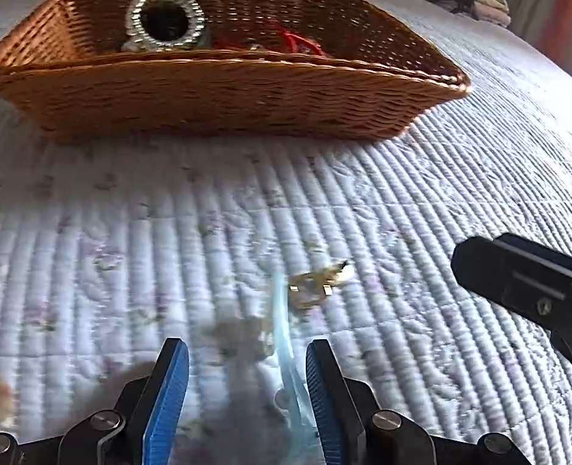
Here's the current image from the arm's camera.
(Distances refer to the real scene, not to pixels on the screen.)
Estimate the distance that separates pixel column 334, row 202 and pixel column 58, row 149.
16 centimeters
In this photo, does pixel column 304, row 283 lie less than 40 centimeters from the point the shot was taken from? Reply YES or NO.
YES
Figure out whether pixel column 127, row 396 or pixel column 469, row 410 is nearer the camera.
pixel column 127, row 396
Tell me how far into the scene pixel column 138, row 261 sits, measured from the camera.
15 centimeters
closest to cam between pixel column 442, row 123 and pixel column 58, row 149?
pixel column 58, row 149
Depth of pixel column 334, row 202 from the viewer?
19 centimeters
How far off is pixel column 469, row 410 from pixel column 304, row 283?
9 centimeters
Report the point-to-point distance between pixel column 138, row 261 and pixel column 127, row 396.
7 centimeters
